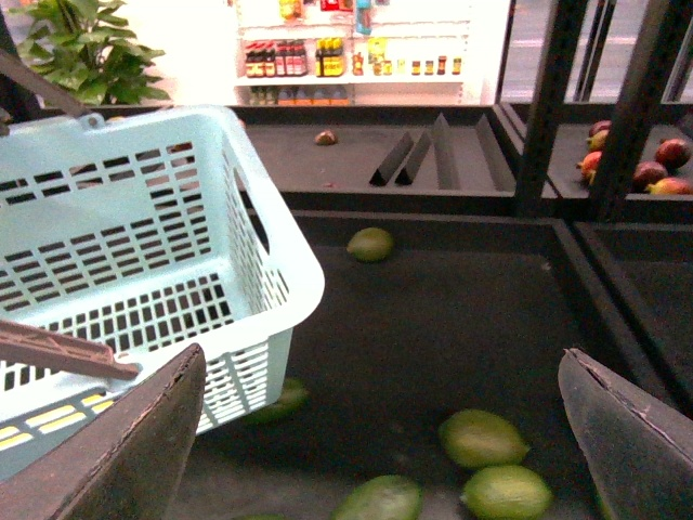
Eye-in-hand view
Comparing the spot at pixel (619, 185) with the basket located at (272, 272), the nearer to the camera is the basket located at (272, 272).
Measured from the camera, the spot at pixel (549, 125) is 779 mm away.
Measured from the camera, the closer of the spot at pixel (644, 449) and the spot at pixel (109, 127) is the spot at pixel (644, 449).
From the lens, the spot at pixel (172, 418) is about 83 mm away.
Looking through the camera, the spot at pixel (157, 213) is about 482 mm away.
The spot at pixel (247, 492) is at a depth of 443 mm.
